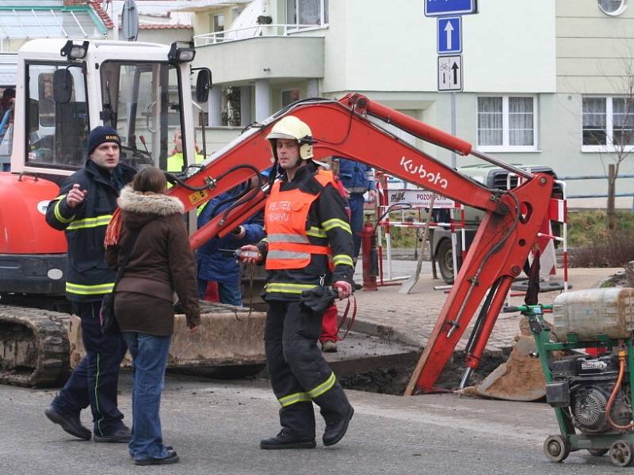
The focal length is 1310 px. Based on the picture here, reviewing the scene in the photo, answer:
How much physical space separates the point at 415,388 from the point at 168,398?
2.06 meters

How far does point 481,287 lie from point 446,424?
2.11 meters

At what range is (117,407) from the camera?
8781 millimetres

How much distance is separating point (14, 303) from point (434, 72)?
73.7 feet

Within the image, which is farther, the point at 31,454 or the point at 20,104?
the point at 20,104

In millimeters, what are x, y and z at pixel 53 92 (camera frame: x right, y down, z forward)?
(-2245, -1239, 11156)

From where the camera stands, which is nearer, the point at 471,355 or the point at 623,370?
the point at 623,370

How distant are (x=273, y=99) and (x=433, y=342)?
26670mm

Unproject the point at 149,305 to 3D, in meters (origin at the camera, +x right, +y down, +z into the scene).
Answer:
(-0.94, 0.38, 7.35)

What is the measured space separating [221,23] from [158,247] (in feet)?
119

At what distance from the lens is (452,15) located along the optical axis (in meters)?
13.4

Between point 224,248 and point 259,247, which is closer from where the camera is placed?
point 259,247

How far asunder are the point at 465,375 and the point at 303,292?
3.32 metres

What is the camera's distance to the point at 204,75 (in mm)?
11578

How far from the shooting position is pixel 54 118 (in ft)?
37.6

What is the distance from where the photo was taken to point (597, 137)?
35000 millimetres

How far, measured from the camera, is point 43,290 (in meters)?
11.0

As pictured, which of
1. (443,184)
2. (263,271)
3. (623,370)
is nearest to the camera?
(623,370)

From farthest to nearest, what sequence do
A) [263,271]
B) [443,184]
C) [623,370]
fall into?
[263,271], [443,184], [623,370]

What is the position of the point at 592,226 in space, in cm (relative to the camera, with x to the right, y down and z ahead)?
(546, -23, 2595)

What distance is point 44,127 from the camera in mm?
11523

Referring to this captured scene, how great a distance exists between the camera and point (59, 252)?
36.4 feet

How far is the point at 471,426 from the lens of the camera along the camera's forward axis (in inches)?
347
